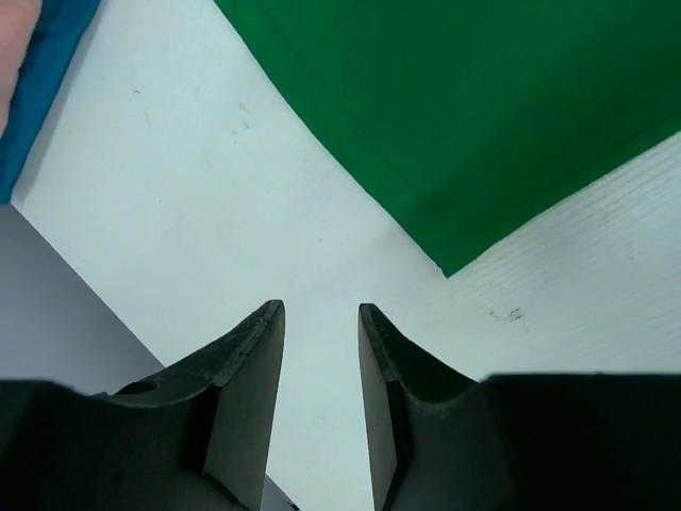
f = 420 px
Pixel [658, 330] lies at roughly 20.1 cm from the camera.
Between pixel [667, 355] and pixel [310, 260], the more distant from the lens is pixel [310, 260].
The photo places pixel [619, 144] at a depth of 17.5 cm.
Pixel [398, 356] is at a depth of 9.3 cm.
The distance of pixel [310, 260] from pixel [658, 330] is about 18.9 cm.
Pixel [134, 268] is at a depth of 34.0 cm.
Looking through the camera, pixel [43, 325] is about 39.1 cm away.
